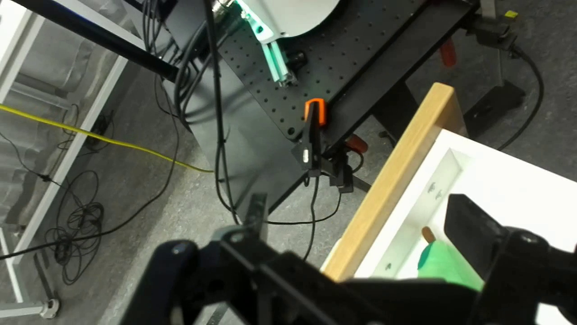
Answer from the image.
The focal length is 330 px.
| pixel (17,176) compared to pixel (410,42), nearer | pixel (410,42) |
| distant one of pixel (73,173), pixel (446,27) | pixel (73,173) |
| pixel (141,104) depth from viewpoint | 2.0 m |
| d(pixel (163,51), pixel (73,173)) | 2.0 m |
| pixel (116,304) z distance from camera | 1.7 m |
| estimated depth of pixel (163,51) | 0.7 m |
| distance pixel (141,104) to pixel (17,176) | 1.1 m |
